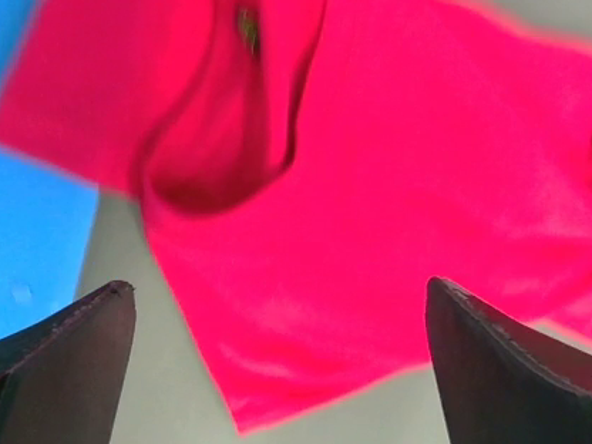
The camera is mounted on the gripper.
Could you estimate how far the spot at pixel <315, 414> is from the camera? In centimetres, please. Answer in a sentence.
The estimated depth of the spot at pixel <315, 414> from the camera is 33.3 cm.

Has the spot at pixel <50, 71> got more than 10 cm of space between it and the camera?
Yes

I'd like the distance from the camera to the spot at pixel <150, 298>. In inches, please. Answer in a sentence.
Along the camera's viewing axis, the spot at pixel <150, 298> is 11.0 in out.

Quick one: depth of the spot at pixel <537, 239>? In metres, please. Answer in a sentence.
Looking through the camera, the spot at pixel <537, 239> is about 0.335 m away.

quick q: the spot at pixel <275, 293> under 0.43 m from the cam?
Yes

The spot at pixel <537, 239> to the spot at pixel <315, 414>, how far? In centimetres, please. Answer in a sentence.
The 3D distance between the spot at pixel <537, 239> and the spot at pixel <315, 414> comes to 16.9 cm.

